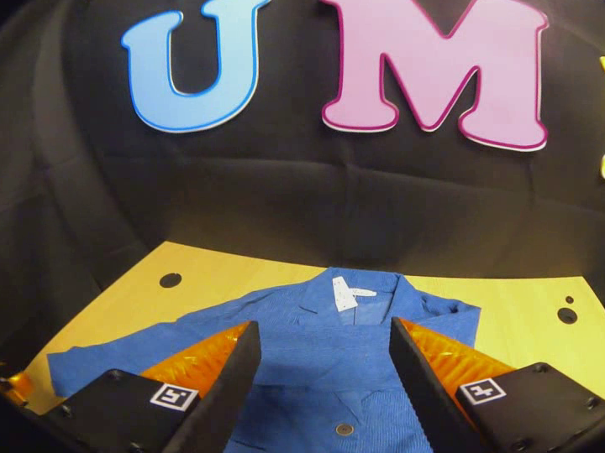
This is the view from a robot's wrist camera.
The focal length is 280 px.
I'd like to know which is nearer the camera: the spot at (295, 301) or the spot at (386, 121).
The spot at (386, 121).
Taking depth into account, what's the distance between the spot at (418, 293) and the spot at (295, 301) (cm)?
22.7 cm.
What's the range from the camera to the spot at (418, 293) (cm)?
45.5 cm.
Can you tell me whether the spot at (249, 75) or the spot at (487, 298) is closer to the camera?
The spot at (249, 75).
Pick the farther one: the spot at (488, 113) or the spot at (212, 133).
The spot at (212, 133).
